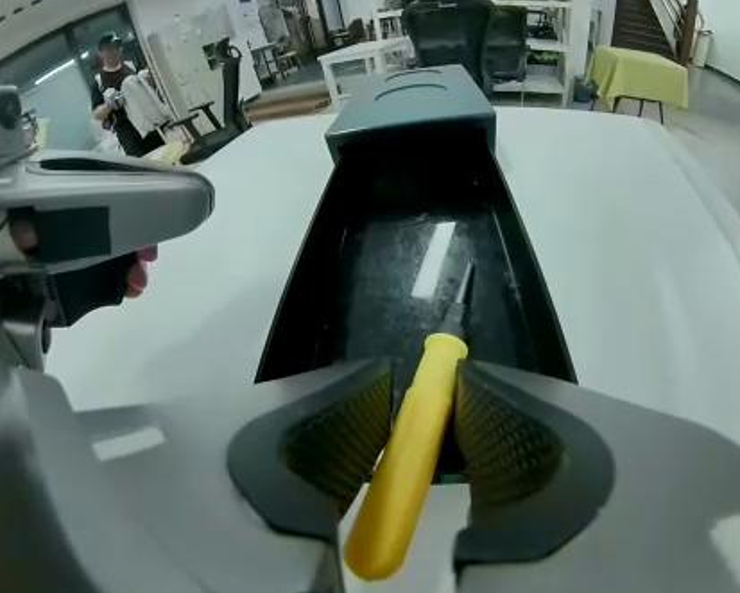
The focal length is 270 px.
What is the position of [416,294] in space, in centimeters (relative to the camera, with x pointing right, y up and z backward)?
(3.1, 0.1, -18.0)

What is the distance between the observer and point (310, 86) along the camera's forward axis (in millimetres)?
3436

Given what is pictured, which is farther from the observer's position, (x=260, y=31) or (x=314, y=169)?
(x=260, y=31)

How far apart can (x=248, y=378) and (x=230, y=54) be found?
93.03 inches

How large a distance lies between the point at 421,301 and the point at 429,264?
31mm

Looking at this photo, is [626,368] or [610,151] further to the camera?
[610,151]

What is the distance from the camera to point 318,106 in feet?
9.856

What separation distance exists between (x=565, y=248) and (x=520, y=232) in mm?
68

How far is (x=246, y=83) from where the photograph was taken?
3.578m

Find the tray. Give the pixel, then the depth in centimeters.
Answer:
[396,271], 19.4 centimeters

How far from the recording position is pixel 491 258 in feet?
0.577

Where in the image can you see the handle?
[404, 454]

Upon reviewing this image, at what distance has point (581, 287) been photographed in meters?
0.144

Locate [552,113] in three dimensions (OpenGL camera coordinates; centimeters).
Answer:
(25.9, 25.8, -27.3)

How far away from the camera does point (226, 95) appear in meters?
1.591

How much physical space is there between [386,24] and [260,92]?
8.730 feet

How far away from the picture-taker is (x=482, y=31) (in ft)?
3.032

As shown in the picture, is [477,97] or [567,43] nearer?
[477,97]

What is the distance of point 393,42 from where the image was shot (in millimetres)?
1725
